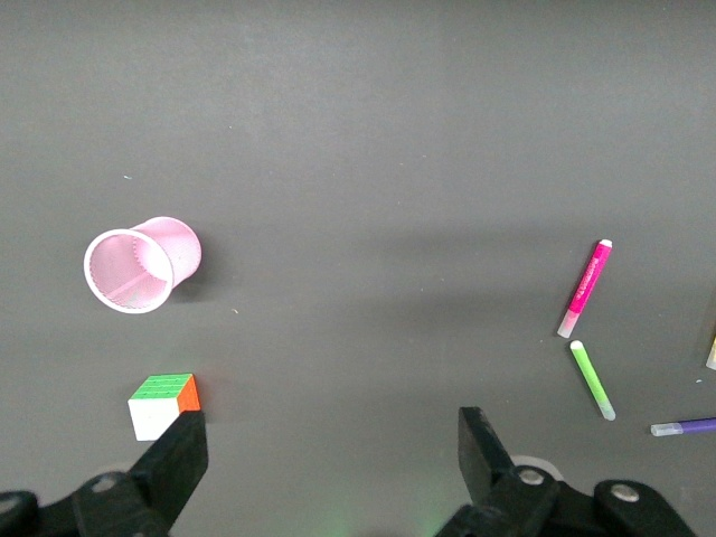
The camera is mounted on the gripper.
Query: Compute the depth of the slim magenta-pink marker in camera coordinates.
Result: 525 mm
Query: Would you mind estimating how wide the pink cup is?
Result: 86 mm
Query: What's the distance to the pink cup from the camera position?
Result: 522 mm
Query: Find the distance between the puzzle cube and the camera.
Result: 538 mm
